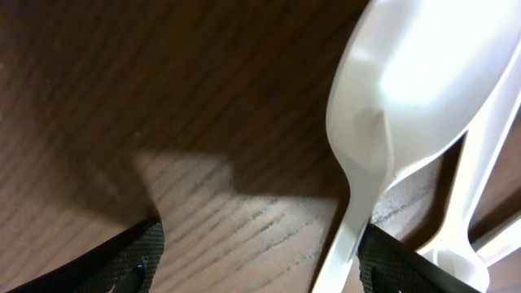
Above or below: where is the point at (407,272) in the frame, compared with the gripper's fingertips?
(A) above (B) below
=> B
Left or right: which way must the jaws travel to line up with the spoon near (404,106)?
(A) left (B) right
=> B
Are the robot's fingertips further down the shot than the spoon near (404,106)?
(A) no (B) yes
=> B
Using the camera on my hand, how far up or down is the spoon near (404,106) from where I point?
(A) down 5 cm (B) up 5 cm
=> B
